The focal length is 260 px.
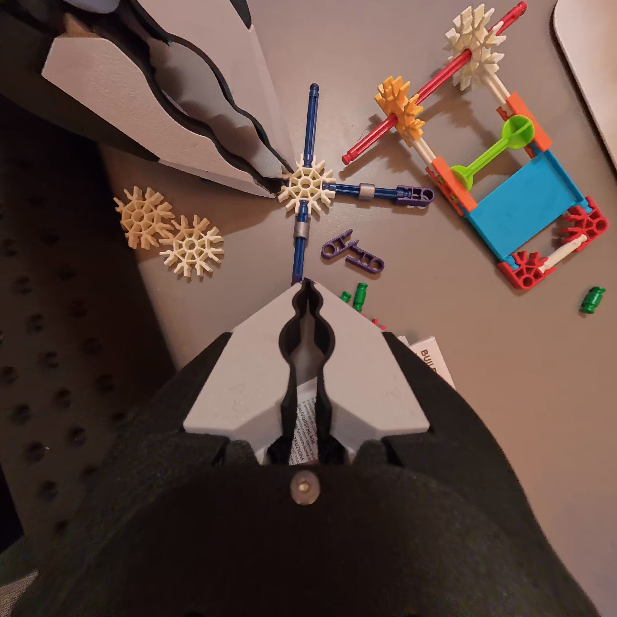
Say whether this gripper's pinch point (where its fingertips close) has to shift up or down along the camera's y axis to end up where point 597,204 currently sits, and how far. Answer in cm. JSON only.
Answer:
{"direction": "up", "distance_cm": 5.3}

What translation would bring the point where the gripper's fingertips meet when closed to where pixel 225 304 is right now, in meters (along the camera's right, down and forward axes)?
(-0.053, 0.012, 0.010)

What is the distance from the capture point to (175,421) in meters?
0.07

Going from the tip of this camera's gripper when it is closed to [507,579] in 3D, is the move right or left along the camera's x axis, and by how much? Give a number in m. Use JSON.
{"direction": "right", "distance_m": 0.030}

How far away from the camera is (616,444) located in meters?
0.16

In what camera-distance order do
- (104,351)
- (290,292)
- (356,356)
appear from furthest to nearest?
(104,351) → (290,292) → (356,356)

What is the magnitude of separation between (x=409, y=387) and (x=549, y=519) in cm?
18.5

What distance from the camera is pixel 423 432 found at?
0.06 meters

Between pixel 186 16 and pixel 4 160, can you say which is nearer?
pixel 186 16

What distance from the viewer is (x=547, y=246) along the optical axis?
0.551 ft

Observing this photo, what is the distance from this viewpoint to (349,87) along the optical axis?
16.9 centimetres

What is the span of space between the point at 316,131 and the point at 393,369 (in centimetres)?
16.2

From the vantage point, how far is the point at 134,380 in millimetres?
141

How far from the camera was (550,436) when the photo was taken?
6.43 inches

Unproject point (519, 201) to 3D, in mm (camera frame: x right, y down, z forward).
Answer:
(130, -66, 160)

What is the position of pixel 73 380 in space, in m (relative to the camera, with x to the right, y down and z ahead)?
(-0.125, 0.038, 0.138)

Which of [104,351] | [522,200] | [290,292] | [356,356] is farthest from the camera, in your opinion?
[522,200]

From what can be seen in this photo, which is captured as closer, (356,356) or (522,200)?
(356,356)

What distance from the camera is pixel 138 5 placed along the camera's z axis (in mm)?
87

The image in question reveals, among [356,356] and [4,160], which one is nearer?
[356,356]

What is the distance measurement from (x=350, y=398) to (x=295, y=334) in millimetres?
41

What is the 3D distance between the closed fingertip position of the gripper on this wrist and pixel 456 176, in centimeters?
10.8

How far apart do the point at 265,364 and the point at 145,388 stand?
0.332ft

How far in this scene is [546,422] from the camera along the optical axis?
6.44 inches

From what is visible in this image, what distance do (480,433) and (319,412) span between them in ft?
0.17

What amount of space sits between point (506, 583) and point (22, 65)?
183 millimetres

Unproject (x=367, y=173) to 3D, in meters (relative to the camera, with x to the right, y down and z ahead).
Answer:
(0.038, -0.088, 0.168)
